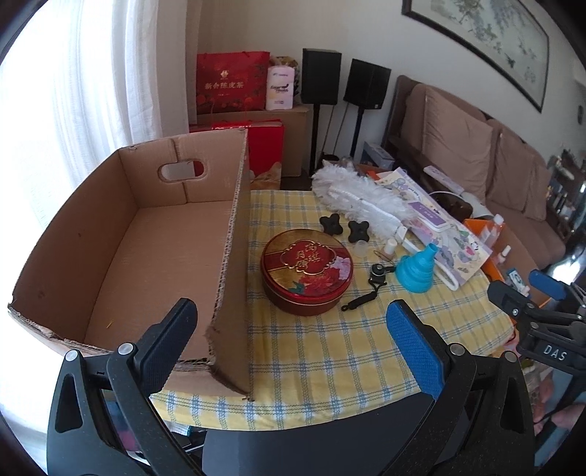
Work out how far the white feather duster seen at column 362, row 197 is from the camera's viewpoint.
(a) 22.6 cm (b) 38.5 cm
(b) 38.5 cm
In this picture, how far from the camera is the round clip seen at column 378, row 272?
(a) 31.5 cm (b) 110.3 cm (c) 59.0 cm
(a) 31.5 cm
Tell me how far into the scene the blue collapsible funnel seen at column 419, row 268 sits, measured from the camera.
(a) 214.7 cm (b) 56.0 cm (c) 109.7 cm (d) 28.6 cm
(d) 28.6 cm
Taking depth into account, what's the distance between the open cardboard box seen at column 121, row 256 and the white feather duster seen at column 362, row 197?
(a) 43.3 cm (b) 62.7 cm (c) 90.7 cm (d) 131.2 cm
(a) 43.3 cm
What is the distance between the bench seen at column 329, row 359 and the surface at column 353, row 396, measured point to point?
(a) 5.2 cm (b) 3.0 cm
(a) 5.2 cm
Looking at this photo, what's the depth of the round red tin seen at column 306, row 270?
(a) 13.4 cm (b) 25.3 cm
(b) 25.3 cm
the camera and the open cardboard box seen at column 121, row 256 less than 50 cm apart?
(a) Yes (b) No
(a) Yes
